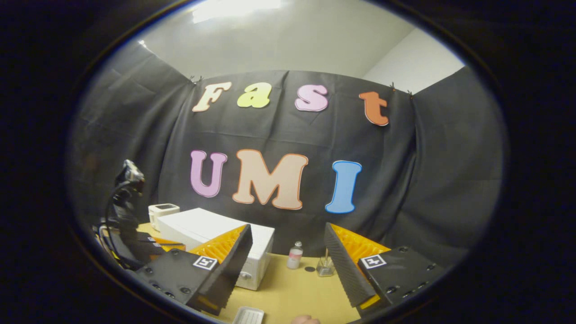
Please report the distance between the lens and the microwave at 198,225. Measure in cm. 42.2 cm
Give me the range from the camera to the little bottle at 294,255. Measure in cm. 52.6 cm
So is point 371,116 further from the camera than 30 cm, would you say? yes
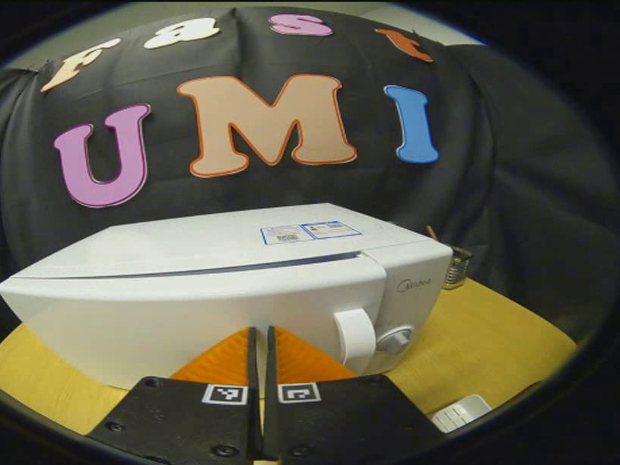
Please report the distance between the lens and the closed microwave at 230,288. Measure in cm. 12.5 cm
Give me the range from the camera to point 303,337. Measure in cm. 14.8 cm
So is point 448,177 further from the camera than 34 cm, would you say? yes
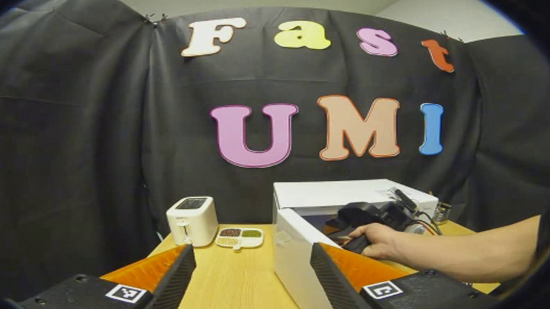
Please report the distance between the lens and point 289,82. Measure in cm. 76.1 cm
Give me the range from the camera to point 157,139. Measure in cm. 77.3 cm
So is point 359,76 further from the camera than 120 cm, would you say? no
